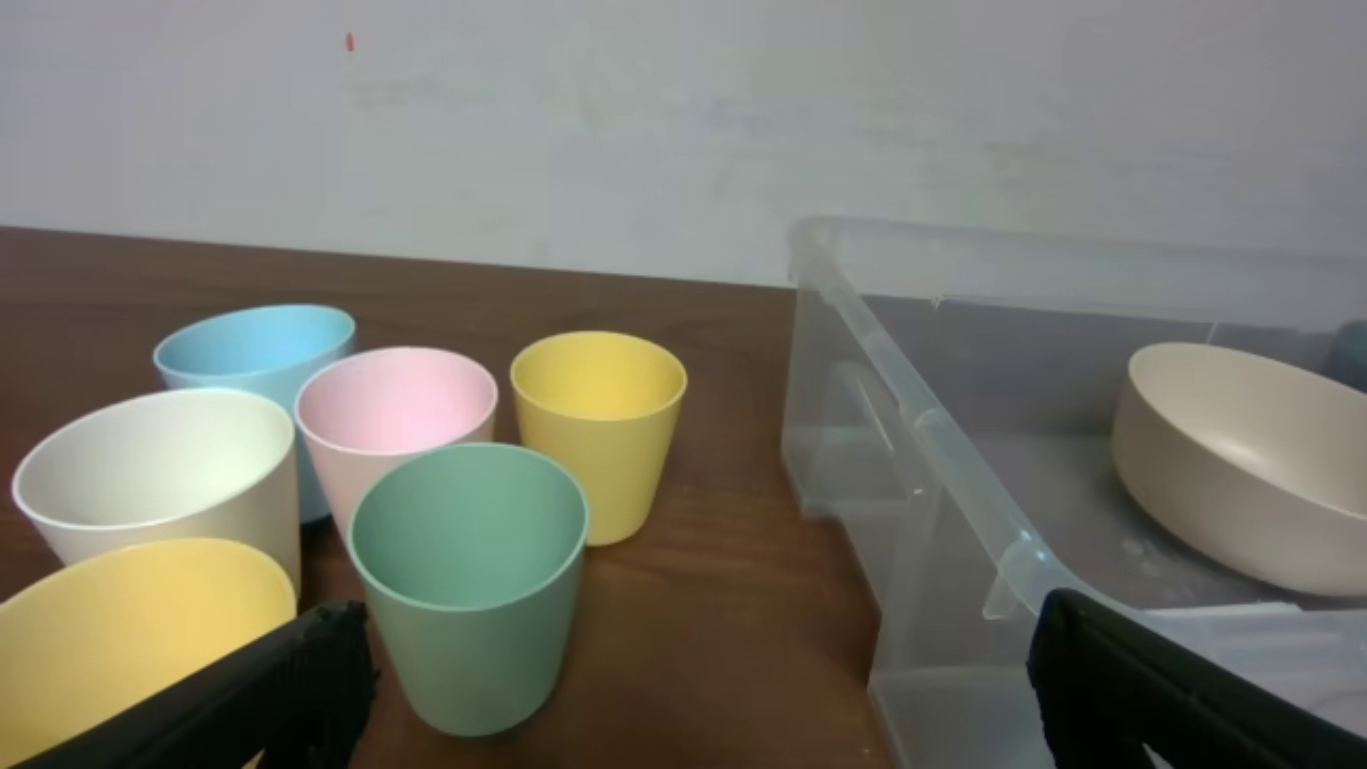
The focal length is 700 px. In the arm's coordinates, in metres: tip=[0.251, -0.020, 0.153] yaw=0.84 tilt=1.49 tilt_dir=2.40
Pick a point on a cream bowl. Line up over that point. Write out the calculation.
Cream bowl: pixel (1242, 430)
Going straight down, the gripper lands: below the image
Gap right in the image ≈ 0.325 m
Gap up in the image ≈ 0.250 m
Image right, in the arm's axes = (cos(yaw), sin(yaw)) = (cos(0.84), sin(0.84)) = (0.667, 0.745)
Image up, in the arm's axes = (-sin(yaw), cos(yaw)) = (-0.745, 0.667)
Move = gap right · image right + gap up · image up = 0.325 · (0.667, 0.745) + 0.250 · (-0.745, 0.667) = (0.031, 0.409) m
Target = tip + move = (0.251, -0.020) + (0.031, 0.409) = (0.282, 0.389) m
Length of the move = √(0.031² + 0.409²) = 0.410 m
Already lined up (within 0.02 m)? 0.410 ≥ 0.02, so no
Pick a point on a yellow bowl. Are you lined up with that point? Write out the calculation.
Yellow bowl: pixel (163, 605)
Going straight down, the gripper lands: below the image
Gap right in the image ≈ -0.144 m
Gap up in the image ≈ 0.078 m
Image right, in the arm's axes = (cos(yaw), sin(yaw)) = (cos(0.84), sin(0.84)) = (0.667, 0.745)
Image up, in the arm's axes = (-sin(yaw), cos(yaw)) = (-0.745, 0.667)
Move = gap right · image right + gap up · image up = -0.144 · (0.667, 0.745) + 0.078 · (-0.745, 0.667) = (-0.154, -0.055) m
Target = tip + move = (0.251, -0.020) + (-0.154, -0.055) = (0.097, -0.075) m
Length of the move = √((-0.154)² + (-0.055)²) = 0.164 m
Lined up (within 0.02 m)? 0.164 ≥ 0.02, so no
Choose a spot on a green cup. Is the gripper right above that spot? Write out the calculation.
Green cup: pixel (466, 532)
Going straight down, the gripper lands: below the image
Gap right in the image ≈ -0.068 m
Gap up in the image ≈ 0.136 m
Image right, in the arm's axes = (cos(yaw), sin(yaw)) = (cos(0.84), sin(0.84)) = (0.667, 0.745)
Image up, in the arm's axes = (-sin(yaw), cos(yaw)) = (-0.745, 0.667)
Move = gap right · image right + gap up · image up = -0.068 · (0.667, 0.745) + 0.136 · (-0.745, 0.667) = (-0.147, 0.040) m
Target = tip + move = (0.251, -0.020) + (-0.147, 0.040) = (0.104, 0.020) m
Length of the move = √((-0.147)² + 0.040²) = 0.152 m
Lined up (within 0.02 m)? 0.152 ≥ 0.02, so no
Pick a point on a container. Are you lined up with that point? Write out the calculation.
Container: pixel (970, 332)
Going straight down, the gripper lands: below the image
Gap right in the image ≈ 0.175 m
Gap up in the image ≈ 0.291 m
Image right, in the arm's axes = (cos(yaw), sin(yaw)) = (cos(0.84), sin(0.84)) = (0.667, 0.745)
Image up, in the arm's axes = (-sin(yaw), cos(yaw)) = (-0.745, 0.667)
Move = gap right · image right + gap up · image up = 0.175 · (0.667, 0.745) + 0.291 · (-0.745, 0.667) = (-0.100, 0.324) m
Target = tip + move = (0.251, -0.020) + (-0.100, 0.324) = (0.151, 0.304) m
Length of the move = √((-0.100)² + 0.324²) = 0.339 m
Lined up (within 0.02 m)? 0.339 ≥ 0.02, so no
